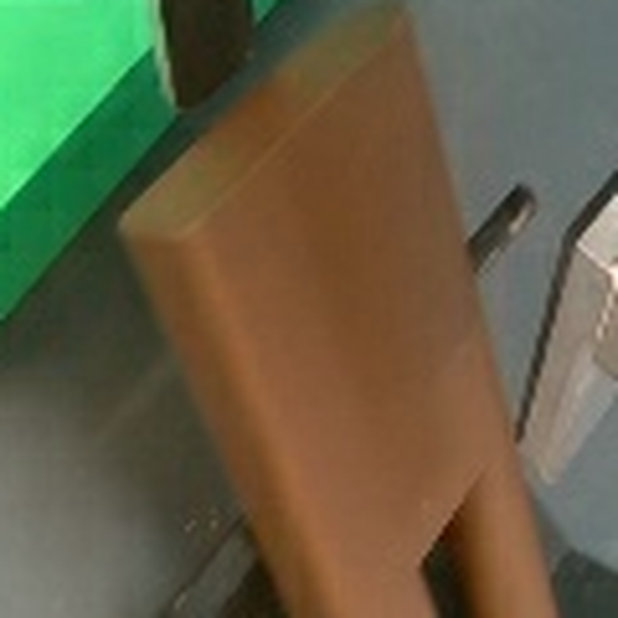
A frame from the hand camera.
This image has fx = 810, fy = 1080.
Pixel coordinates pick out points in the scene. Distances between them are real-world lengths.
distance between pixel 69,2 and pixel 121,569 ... 4.3 inches
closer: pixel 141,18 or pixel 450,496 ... pixel 450,496
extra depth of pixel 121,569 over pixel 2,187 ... 1.3 inches
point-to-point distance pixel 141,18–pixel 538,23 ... 6.8 inches
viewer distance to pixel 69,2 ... 7.9 inches
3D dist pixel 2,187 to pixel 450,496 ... 4.4 inches
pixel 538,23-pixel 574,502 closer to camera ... pixel 574,502
